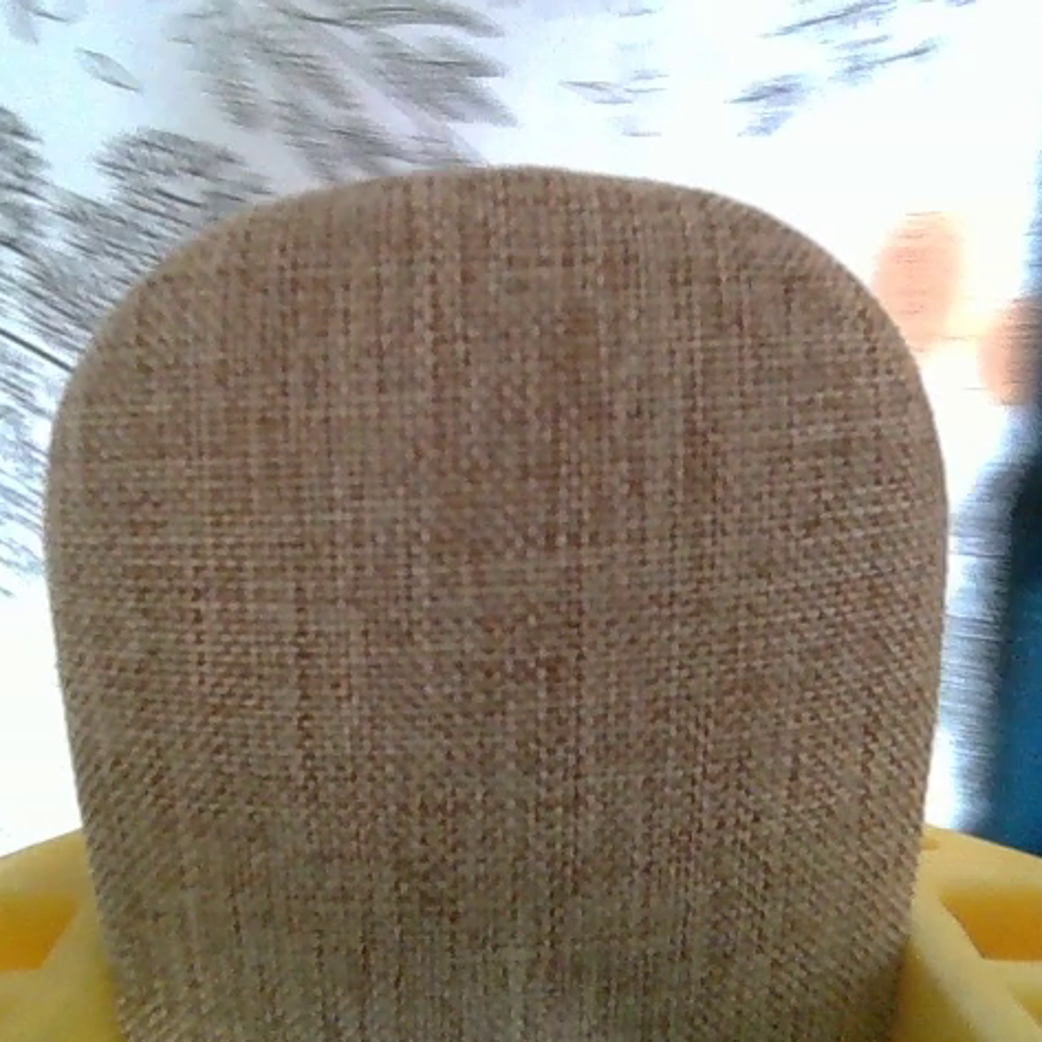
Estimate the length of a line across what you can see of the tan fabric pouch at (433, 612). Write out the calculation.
True span ≈ 6.2 cm
Edge pixels: (53, 612), (941, 612)
Span in pixels = 941 - 53 = 888 px
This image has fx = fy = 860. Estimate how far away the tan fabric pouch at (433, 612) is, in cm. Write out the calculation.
Distance = focal length · true span / span in pixels = 860 · 6.2 / 888 = 6.0 cm
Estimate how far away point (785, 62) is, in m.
0.17
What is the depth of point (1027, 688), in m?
0.25
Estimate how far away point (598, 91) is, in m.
0.15
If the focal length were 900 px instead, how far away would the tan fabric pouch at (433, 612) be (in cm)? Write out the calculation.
Distance = focal length · true span / span in pixels = 900 · 6.2 / 888 = 6.3 cm
